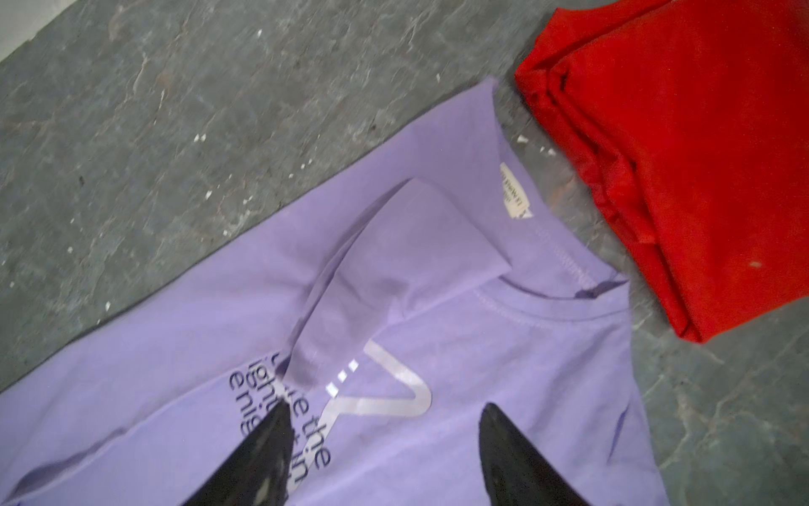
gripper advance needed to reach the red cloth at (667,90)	156 millimetres.
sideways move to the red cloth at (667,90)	Right by 194 millimetres.
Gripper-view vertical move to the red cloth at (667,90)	Up.
